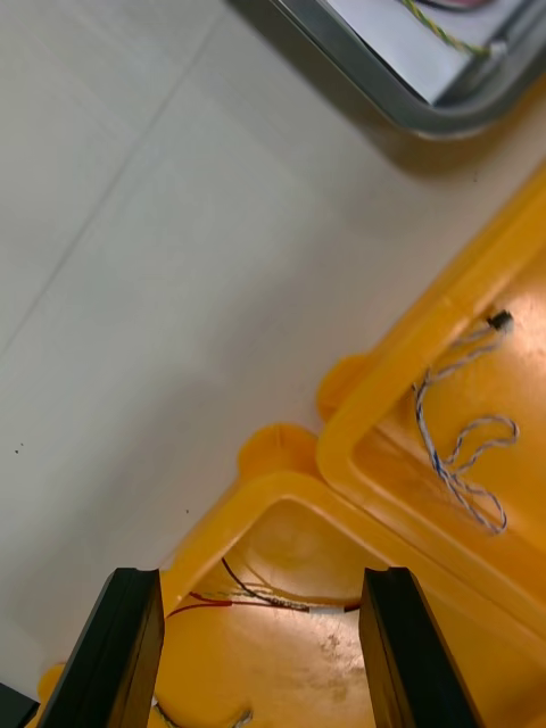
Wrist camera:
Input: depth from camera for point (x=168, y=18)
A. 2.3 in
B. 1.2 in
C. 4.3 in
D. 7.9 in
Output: D. 7.9 in
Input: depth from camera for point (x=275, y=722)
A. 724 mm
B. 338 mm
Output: B. 338 mm
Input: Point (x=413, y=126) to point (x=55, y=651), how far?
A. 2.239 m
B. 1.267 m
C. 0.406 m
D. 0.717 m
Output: C. 0.406 m
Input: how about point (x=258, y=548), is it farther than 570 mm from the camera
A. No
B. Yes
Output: A. No
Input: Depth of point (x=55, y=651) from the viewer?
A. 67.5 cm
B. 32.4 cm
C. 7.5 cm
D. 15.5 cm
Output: B. 32.4 cm
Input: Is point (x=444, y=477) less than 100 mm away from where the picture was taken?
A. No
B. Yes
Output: A. No
